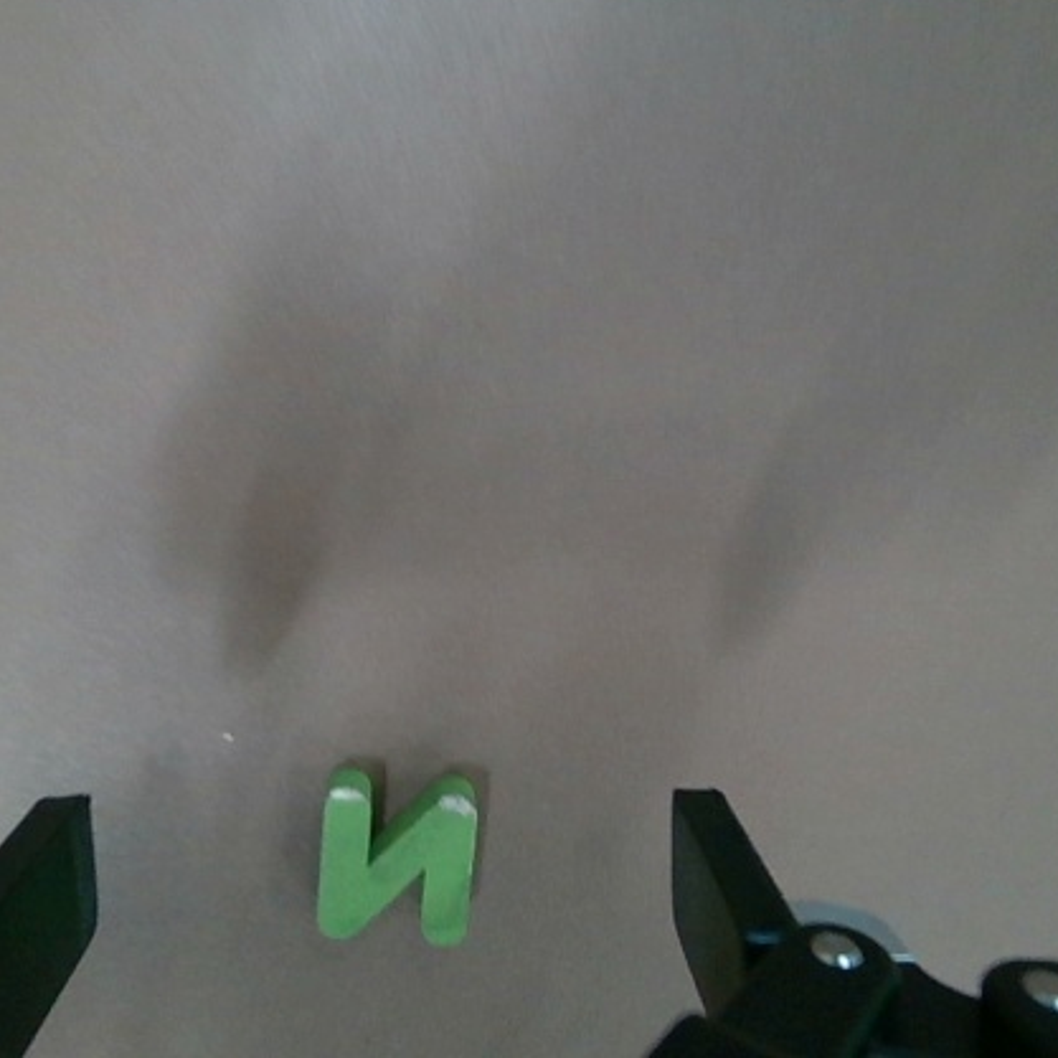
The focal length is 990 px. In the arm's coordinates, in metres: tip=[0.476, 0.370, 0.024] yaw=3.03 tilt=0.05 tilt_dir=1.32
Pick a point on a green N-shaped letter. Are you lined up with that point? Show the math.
Green N-shaped letter: at (394, 853)
Where the gripper would land: (392, 726)
Offset right in the image: about 0.001 m
Offset up in the image: about -0.023 m
Image right, in the arm's axes = (cos(yaw), sin(yaw)) = (cos(3.03), sin(3.03)) = (-0.994, 0.111)
Image up, in the arm's axes = (-sin(yaw), cos(yaw)) = (-0.111, -0.994)
Move = offset right * image right + offset up * image up = 0.001 * (-0.994, 0.111) + (-0.023) * (-0.111, -0.994) = (0.002, 0.023) m
New position = tip + move = (0.476, 0.370) + (0.002, 0.023) = (0.478, 0.393) m
Length of the move = sqrt(0.002^2 + 0.023^2) = 0.023 m
Lined up (within 0.02 m)? 0.023 >= 0.02, so no
